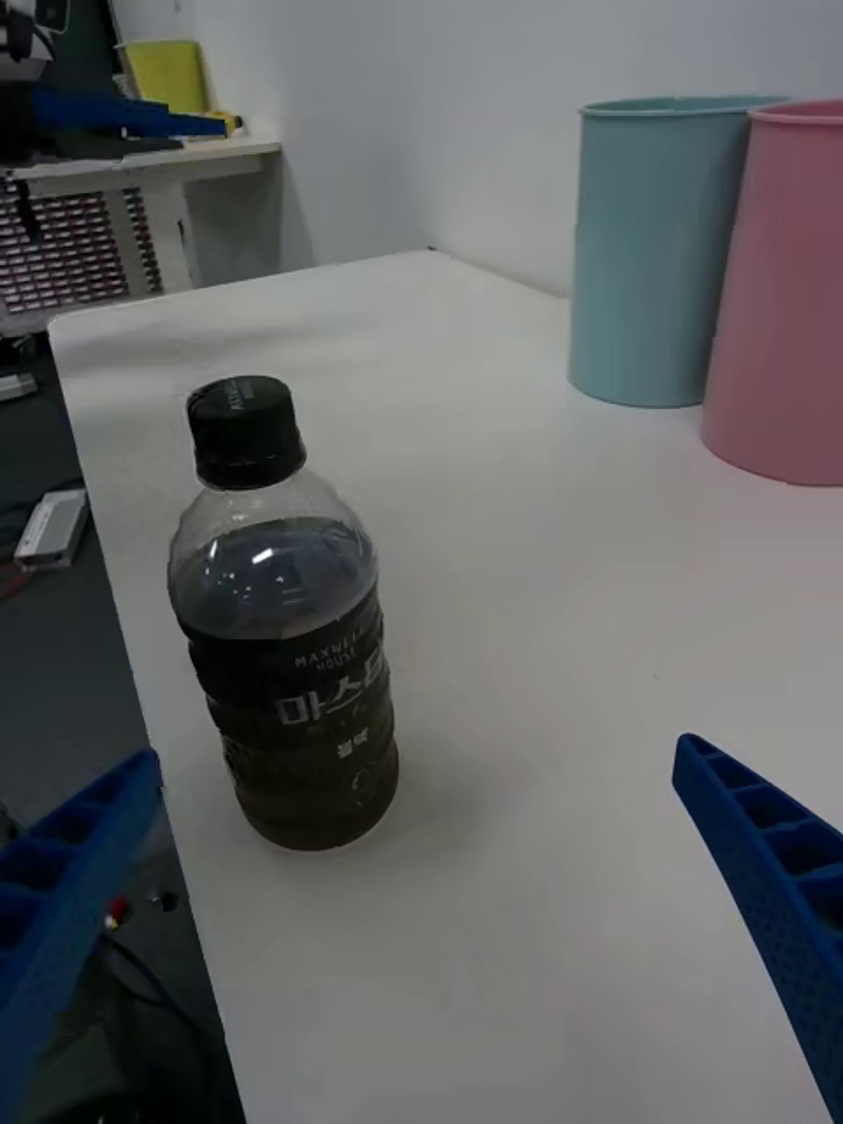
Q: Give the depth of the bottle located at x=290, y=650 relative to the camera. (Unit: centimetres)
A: approx. 21.2 cm
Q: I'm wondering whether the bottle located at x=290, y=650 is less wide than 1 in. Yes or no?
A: no
